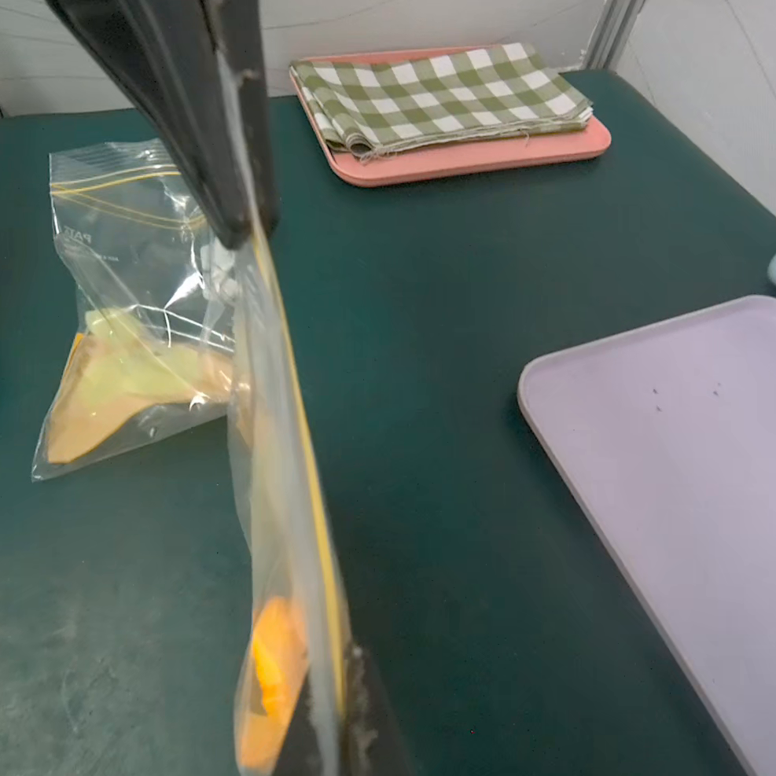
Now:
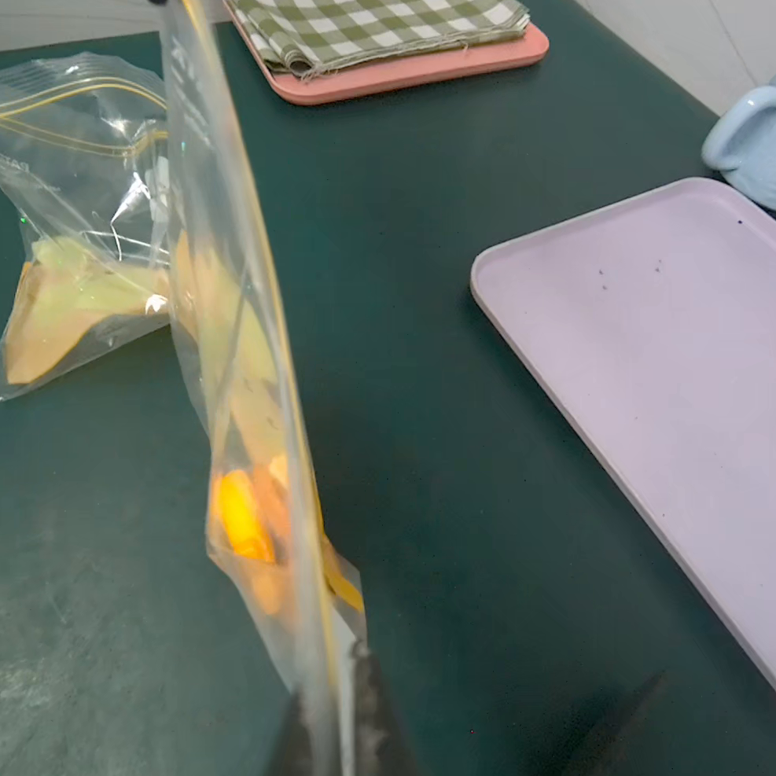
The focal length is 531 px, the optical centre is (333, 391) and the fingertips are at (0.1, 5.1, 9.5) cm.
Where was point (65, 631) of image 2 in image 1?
[76, 743]
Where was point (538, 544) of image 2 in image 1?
[574, 697]
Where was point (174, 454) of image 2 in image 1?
[202, 553]
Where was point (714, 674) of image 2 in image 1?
out of view
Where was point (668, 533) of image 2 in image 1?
[717, 703]
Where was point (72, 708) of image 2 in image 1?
out of view
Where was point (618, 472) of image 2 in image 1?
[662, 622]
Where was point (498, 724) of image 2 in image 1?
out of view
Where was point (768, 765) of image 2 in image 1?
out of view
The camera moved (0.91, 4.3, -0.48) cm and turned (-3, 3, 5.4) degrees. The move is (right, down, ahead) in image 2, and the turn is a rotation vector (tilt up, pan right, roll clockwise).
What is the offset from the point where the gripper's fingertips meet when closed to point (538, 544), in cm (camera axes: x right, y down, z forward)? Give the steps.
Same point in image 1: (574, 697)
Lens distortion: small, but non-square pixels can throw off triangulation
Estimated depth ≈ 28.8 cm
Right of the camera ≈ 11.1 cm
Down from the camera ≈ 7.8 cm
Offset = (right, down, depth) - fingertips = (11.1, 7.8, 28.8) - (0.1, 5.1, 9.5) = (11.0, 2.7, 19.3) cm
Would closing now pinch that exact spot? no
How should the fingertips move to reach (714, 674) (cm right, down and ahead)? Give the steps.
Same point in image 1: out of view, so can't triangulate
Estimated depth ≈ 26.0 cm
Right of the camera ≈ 18.6 cm
Down from the camera ≈ 13.0 cm
Offset = (right, down, depth) - fingertips = (18.6, 13.0, 26.0) - (0.1, 5.1, 9.5) = (18.5, 7.9, 16.5) cm
Would closing now pinch that exact spot? no
